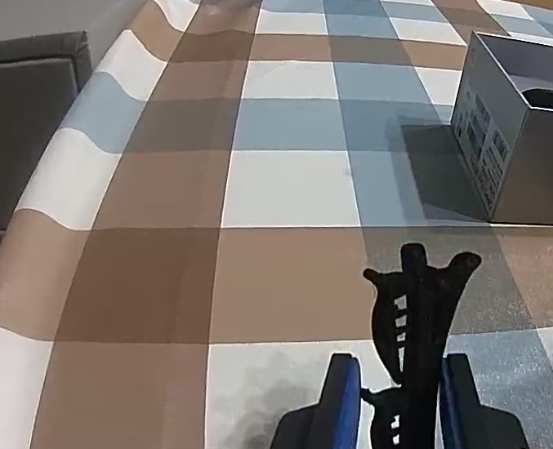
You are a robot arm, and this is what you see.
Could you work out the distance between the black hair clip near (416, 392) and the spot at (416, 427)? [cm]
Approximately 0.9 cm
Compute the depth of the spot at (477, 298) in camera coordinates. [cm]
Approximately 19.2 cm
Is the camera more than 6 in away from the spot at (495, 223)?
Yes
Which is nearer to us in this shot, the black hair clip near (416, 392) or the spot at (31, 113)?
The black hair clip near (416, 392)
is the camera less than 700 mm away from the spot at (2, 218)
Yes
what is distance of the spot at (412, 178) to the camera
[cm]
Approximately 25.5 cm
